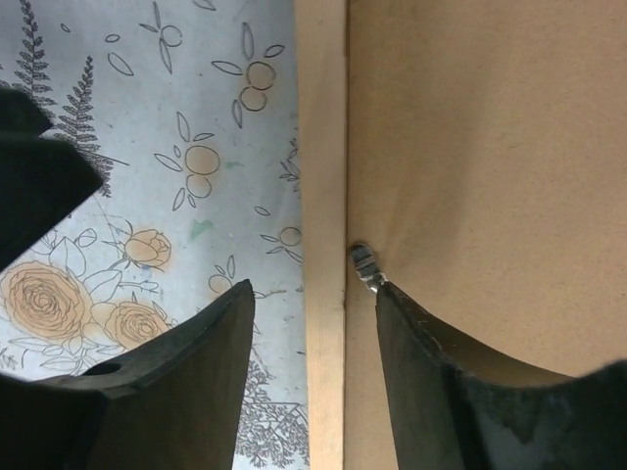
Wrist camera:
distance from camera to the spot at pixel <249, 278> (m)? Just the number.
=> 0.171
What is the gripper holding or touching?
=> The gripper doesn't clearly hold anything, though one finger's tip is at or very near a small metal piece.
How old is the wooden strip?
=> Can't tell from the photo.
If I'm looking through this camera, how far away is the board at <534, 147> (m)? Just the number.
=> 0.137
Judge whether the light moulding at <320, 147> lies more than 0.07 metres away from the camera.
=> Yes.
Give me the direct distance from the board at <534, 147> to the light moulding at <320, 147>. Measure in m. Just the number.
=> 0.070
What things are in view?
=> Black gripper fingers, wooden strip, brown board, small metal piece, floral-patterned surface.
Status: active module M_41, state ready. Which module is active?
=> The active module is M_41.
